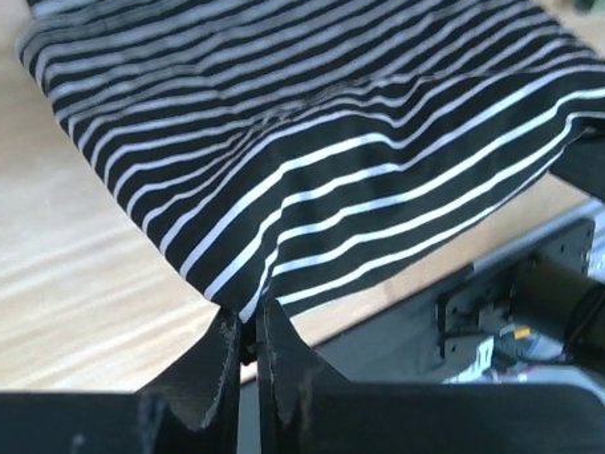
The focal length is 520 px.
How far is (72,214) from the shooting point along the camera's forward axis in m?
0.242

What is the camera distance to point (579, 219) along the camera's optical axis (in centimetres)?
50.9

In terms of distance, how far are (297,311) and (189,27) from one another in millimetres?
134

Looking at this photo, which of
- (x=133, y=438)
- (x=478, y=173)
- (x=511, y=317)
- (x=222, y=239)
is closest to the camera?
(x=133, y=438)

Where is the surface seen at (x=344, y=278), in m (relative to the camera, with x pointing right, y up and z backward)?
(0.012, -0.015, -0.156)

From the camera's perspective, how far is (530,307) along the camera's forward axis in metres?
0.440

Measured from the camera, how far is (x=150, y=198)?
15.0 centimetres

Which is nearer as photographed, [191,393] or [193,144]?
[191,393]

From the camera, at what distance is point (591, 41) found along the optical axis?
1.414 feet

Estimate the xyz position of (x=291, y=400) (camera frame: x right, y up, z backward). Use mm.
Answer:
(-2, -24, -72)

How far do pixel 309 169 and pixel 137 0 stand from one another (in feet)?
0.429

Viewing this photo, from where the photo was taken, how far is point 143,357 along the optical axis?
290 millimetres

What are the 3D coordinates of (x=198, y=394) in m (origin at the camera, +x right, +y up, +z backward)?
(-0.016, -0.025, -0.077)

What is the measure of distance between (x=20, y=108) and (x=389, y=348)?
30.7 cm

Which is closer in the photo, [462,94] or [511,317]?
[462,94]

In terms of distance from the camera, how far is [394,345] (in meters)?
0.412

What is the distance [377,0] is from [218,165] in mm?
115

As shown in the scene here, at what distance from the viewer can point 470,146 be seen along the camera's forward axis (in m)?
0.162

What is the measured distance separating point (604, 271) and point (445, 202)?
0.499 metres

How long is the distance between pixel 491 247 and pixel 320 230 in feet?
1.098

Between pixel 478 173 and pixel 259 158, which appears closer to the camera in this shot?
pixel 259 158

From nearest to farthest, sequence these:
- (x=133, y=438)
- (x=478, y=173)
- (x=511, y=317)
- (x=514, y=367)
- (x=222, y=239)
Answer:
(x=133, y=438), (x=222, y=239), (x=478, y=173), (x=511, y=317), (x=514, y=367)

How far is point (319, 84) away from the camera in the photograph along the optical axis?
0.199 metres
